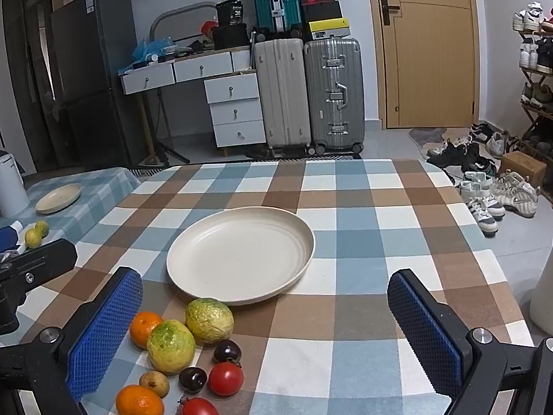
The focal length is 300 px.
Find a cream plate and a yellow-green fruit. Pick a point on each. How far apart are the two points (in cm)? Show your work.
Cream plate: pixel (244, 256), depth ≈ 40.6 cm
Yellow-green fruit: pixel (171, 343), depth ≈ 23.5 cm
Difference in the image plane ≈ 7.3 cm
Depth difference = 40.6 − 23.5 = 17.1 cm
Straight-line distance = √(difference in the image plane² + depth difference²) = √(7.3² + 17.1²) = 18.6 cm
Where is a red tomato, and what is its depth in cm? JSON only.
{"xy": [225, 380], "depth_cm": 21.6}
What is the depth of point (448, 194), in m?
0.475
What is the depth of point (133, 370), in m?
0.249
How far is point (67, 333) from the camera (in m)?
0.066
